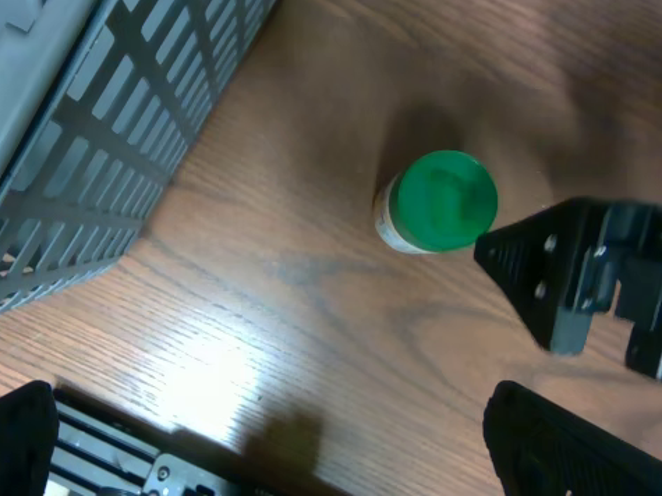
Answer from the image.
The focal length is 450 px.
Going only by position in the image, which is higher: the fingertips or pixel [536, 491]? The fingertips
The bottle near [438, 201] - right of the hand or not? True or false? True
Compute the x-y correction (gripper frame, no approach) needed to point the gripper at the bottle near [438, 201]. Right 0.112 m, then down 0.031 m
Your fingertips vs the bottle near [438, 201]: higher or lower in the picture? Lower
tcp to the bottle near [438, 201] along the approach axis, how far 0.206 m
